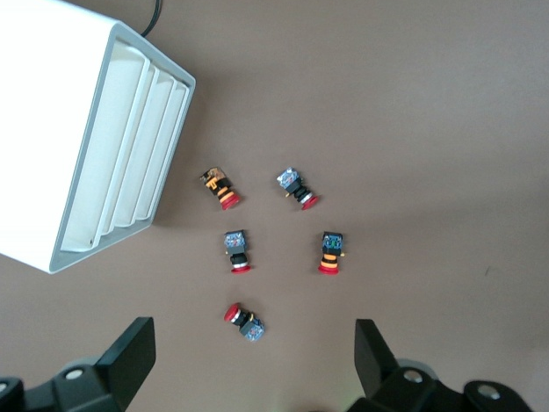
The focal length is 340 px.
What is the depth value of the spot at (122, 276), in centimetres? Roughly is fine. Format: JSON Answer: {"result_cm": 68}
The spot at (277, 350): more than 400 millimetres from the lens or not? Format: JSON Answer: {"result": true}
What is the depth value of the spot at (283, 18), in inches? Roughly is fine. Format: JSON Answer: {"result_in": 23}
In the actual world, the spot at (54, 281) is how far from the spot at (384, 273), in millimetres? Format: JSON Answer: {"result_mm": 664}
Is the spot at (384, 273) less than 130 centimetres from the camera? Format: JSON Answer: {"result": true}
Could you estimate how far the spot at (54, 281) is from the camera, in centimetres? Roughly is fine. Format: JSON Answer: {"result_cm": 69}
